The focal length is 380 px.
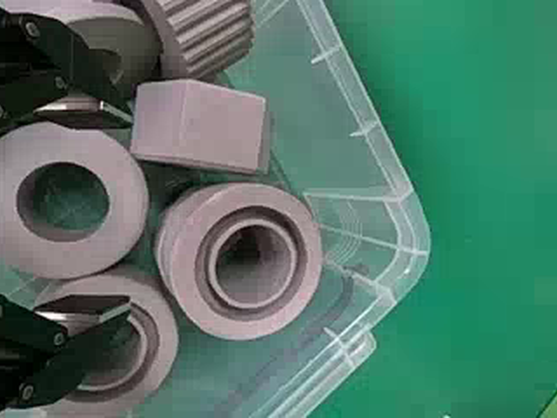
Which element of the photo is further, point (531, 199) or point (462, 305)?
point (531, 199)

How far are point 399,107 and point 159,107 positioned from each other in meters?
0.271

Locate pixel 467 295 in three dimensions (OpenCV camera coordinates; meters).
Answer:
(0.237, 0.108, 0.460)

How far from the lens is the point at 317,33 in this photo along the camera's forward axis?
0.201 metres

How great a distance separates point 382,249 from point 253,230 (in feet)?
0.317

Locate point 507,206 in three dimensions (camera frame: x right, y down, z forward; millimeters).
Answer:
(298, -3, 475)

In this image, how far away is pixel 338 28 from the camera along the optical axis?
0.372 meters

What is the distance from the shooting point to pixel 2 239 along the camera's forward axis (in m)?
0.223

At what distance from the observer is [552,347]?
1.757 feet

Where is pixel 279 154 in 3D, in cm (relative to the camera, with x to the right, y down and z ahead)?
(0.1, -4.7, 32.7)

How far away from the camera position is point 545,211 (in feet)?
1.660

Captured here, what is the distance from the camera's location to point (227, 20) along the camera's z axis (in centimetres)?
21.8

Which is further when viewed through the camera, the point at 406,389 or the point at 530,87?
the point at 530,87

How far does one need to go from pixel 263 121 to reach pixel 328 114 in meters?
0.041

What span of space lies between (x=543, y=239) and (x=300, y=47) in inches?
19.00

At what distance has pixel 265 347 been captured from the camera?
25.6 centimetres

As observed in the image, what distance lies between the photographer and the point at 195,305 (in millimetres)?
221

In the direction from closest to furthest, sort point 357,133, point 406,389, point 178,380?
point 357,133 < point 178,380 < point 406,389

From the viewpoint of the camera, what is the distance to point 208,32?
215 millimetres

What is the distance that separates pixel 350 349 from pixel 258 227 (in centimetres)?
10.5

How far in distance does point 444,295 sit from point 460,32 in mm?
310

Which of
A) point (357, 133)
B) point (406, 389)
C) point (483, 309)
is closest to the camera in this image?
point (357, 133)

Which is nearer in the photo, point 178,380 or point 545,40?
point 178,380
